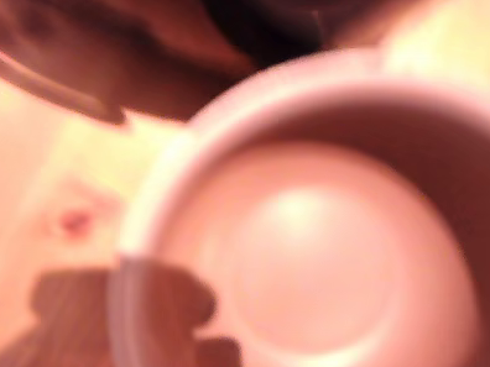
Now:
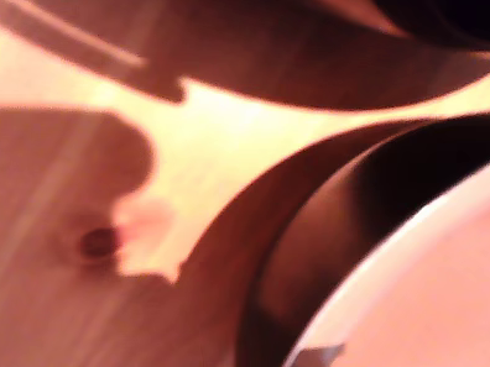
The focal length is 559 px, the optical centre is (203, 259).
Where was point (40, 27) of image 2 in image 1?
[40, 88]
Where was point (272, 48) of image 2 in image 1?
[182, 94]
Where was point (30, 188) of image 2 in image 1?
[32, 186]
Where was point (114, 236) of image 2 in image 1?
[86, 218]
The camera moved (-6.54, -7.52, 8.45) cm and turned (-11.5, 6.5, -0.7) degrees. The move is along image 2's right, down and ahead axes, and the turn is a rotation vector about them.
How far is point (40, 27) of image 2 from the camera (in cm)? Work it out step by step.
Match in image 1: (40, 88)
Lens distortion: small
Without the rotation = (40, 88) rotated by (11.5, -6.5, 0.7) degrees = (-47, -58)
Parallax in x = -47 - 40 = -87 px
Pixels from centre = -47 - 203 = -250 px
Depth = (focal length · move right - pixels from centre · move ahead) / parallax = (559 · (-6.54) - (-250) · 8.45) / (-87) = (-3655.86 - (-2112.5)) / (-87) = -1543.36 / (-87) = 17.7 cm
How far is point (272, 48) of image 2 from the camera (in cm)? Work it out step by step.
Match in image 1: (182, 94)
Lens distortion: small
Without the rotation = (182, 94) rotated by (11.5, -6.5, 0.7) degrees = (116, -41)
Parallax in x = 116 - 272 = -156 px
Pixels from centre = 116 - 203 = -87 px
Depth = (focal length · move right - pixels from centre · move ahead) / parallax = (559 · (-6.54) - (-87) · 8.45) / (-156) = (-3655.86 - (-735.15)) / (-156) = -2920.71 / (-156) = 18.7 cm
